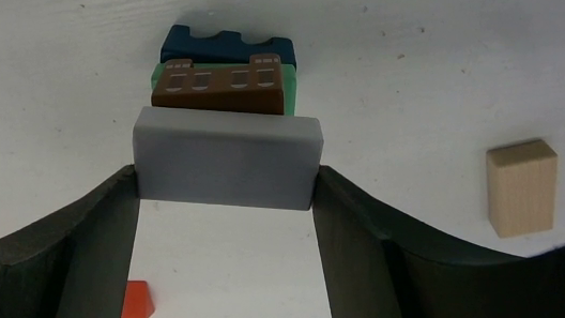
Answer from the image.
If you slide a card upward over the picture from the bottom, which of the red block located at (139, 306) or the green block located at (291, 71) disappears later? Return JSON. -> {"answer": "the green block"}
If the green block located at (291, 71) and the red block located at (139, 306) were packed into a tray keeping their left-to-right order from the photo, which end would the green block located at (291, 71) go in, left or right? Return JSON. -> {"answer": "right"}
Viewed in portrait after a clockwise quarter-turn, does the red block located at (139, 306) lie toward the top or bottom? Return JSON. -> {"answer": "top"}
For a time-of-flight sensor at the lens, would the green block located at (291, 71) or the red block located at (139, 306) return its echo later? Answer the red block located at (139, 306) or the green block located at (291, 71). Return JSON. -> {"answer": "the red block"}
